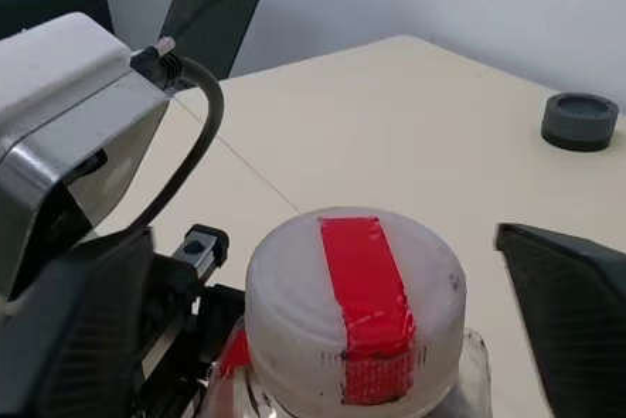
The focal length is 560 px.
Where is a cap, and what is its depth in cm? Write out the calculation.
Pixel: (353, 312)
Opposite edges: (245, 315), (461, 325)
Span in pixels = √((461 - 245)² + (325 - 315)²) = 216 px
True span ≈ 3.1 cm
Distance from the camera = focal length × true span / span in pixels = 560 × 3.1 / 216 = 8.0 cm
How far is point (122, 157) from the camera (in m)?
0.113
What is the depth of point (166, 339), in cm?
13.6
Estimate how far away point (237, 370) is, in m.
0.103
